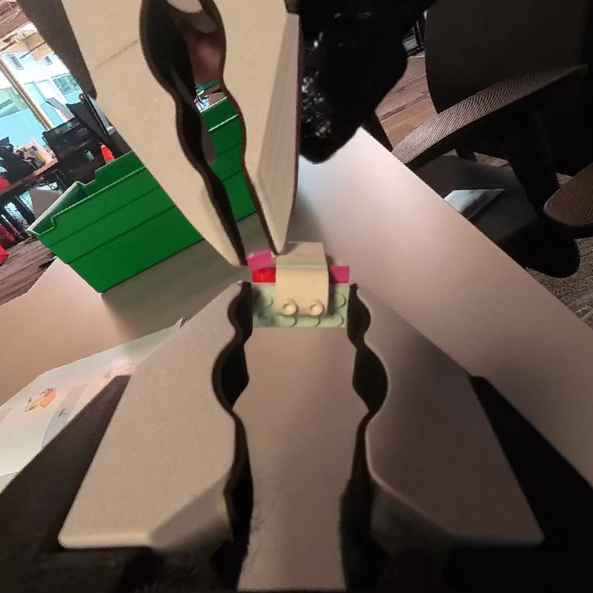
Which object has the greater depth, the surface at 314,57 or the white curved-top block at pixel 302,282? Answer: the surface at 314,57
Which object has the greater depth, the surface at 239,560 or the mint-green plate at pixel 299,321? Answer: the surface at 239,560
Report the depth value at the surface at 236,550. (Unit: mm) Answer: roughly 178 millimetres
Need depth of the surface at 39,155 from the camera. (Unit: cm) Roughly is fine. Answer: roughly 432 centimetres
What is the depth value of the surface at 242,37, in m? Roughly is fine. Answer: roughly 0.13 metres
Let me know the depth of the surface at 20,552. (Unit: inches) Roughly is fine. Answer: roughly 2 inches
